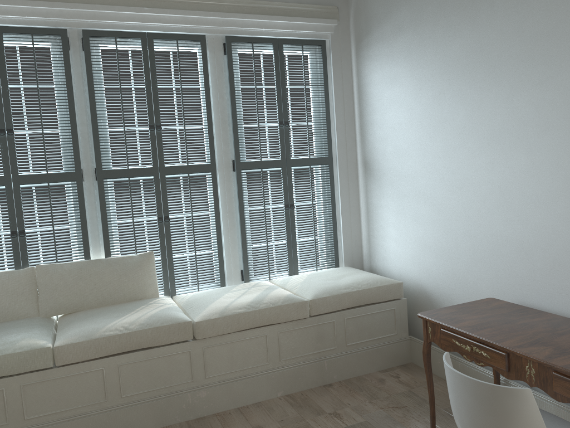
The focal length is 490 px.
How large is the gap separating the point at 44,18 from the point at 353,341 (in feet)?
9.99

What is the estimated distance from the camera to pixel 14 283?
3.20 meters

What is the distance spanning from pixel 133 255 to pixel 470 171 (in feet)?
7.76

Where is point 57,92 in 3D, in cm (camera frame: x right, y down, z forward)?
(-157, -83, 340)

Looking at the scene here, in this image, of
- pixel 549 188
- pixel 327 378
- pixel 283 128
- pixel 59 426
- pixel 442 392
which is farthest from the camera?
pixel 283 128

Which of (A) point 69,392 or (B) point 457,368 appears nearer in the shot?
(A) point 69,392

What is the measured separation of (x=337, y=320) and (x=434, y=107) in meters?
1.59

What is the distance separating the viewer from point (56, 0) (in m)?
3.32

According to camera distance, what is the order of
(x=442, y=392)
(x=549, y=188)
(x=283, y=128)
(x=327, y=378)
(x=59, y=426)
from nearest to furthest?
1. (x=549, y=188)
2. (x=59, y=426)
3. (x=442, y=392)
4. (x=327, y=378)
5. (x=283, y=128)

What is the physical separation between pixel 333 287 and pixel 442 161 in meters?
1.15

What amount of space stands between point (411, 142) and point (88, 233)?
7.89ft

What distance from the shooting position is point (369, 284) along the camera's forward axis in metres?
3.56

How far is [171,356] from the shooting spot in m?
2.98

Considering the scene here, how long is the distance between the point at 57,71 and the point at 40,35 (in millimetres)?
240

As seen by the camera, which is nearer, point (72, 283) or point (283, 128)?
point (72, 283)

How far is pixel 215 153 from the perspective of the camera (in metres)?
3.86

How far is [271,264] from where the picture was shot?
4.02 metres

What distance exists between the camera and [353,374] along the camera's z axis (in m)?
3.49

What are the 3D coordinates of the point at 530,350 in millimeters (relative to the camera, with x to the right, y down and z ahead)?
(1027, 571, 2064)

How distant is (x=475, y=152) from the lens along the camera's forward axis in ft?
9.91

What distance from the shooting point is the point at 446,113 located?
10.6 feet

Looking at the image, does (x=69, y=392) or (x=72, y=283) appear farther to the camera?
(x=72, y=283)

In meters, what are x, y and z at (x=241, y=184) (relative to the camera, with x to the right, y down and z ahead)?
(-0.34, -0.23, 3.88)
